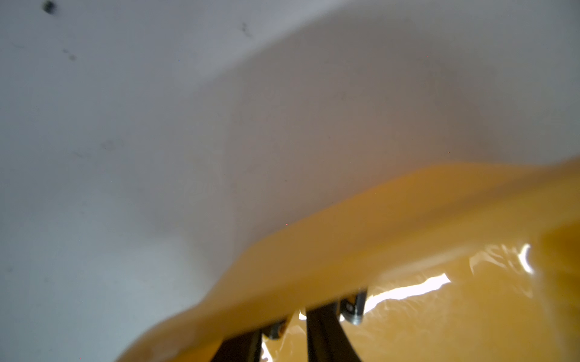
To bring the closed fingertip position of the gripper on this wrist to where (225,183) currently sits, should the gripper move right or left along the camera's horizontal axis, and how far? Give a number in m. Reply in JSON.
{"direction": "left", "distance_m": 0.031}

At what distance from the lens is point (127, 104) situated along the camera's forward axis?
4.01 inches

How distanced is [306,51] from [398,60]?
3.7 cm

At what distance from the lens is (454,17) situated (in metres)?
0.075

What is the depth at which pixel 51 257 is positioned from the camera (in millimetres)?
126

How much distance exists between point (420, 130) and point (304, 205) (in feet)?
0.186

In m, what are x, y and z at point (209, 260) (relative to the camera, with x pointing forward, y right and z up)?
(0.109, -0.042, -0.042)

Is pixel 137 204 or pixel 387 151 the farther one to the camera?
pixel 137 204

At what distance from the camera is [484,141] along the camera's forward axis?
8.0 centimetres

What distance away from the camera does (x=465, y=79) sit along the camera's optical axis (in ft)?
0.255

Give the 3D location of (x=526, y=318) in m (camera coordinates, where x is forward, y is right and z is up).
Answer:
(0.087, 0.103, -0.057)

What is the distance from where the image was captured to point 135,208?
0.111m

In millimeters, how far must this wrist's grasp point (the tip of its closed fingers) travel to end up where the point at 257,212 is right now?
38

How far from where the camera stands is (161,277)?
116mm

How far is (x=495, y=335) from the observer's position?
0.090 metres

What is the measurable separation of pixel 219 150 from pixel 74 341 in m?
0.162

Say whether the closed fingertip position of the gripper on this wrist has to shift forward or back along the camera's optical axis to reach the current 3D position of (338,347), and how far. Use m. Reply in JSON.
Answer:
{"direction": "back", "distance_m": 0.035}

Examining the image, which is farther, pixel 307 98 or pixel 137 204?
pixel 137 204

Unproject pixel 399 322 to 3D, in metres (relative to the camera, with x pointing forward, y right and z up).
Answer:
(0.097, 0.053, -0.065)

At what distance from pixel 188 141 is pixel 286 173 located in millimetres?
50

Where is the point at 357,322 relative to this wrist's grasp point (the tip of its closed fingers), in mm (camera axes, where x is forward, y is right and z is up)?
(4, 34, -16)

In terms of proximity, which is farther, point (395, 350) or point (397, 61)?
point (395, 350)

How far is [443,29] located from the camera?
0.250 ft

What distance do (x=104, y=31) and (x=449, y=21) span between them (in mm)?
151

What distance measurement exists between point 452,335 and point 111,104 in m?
0.195
